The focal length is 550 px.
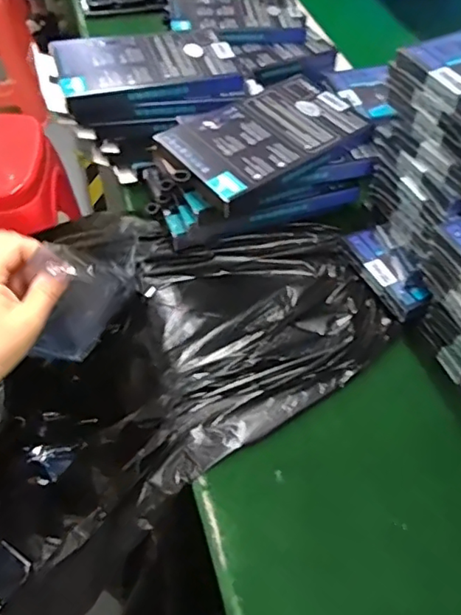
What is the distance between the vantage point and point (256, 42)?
684mm

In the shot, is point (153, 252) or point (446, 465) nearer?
point (446, 465)

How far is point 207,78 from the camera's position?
51.4 centimetres

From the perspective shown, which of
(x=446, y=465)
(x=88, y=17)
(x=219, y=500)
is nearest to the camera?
(x=219, y=500)

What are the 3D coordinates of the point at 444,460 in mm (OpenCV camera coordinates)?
(166, 119, 428)

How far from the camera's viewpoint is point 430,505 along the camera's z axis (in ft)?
1.34

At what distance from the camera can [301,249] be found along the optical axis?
1.692 feet

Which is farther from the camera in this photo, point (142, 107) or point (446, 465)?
point (142, 107)

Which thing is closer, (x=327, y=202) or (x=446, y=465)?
(x=446, y=465)

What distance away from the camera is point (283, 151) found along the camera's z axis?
452mm

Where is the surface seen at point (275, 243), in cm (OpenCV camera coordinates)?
(4.2, -5.9, 51.2)

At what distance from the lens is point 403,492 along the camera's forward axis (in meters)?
0.41

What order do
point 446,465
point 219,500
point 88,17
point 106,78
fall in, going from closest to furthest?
point 219,500, point 446,465, point 106,78, point 88,17

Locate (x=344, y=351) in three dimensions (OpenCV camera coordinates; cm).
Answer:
(9.4, 3.6, 45.2)

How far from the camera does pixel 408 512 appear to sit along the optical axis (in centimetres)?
40.2

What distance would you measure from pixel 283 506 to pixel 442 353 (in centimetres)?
18.6

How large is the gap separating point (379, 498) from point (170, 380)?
18.2cm

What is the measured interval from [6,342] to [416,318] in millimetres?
327

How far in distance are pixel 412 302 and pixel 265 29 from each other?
1.413ft

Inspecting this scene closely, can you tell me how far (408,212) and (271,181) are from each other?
112mm

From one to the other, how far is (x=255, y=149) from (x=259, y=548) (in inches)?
11.80

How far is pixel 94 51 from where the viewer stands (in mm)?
522

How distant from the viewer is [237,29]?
695 millimetres
